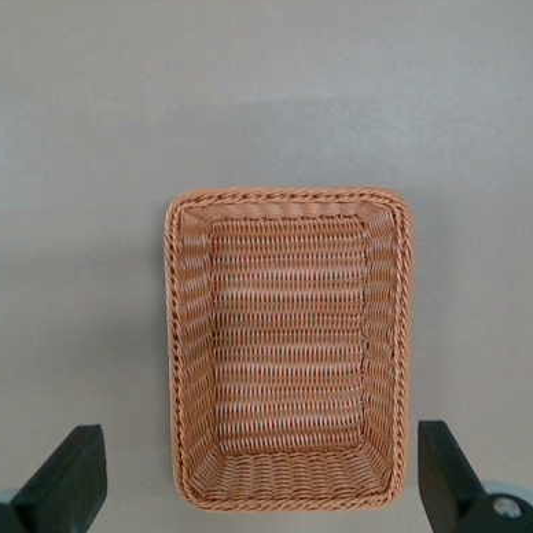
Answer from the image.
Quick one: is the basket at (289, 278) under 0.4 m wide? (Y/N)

Y

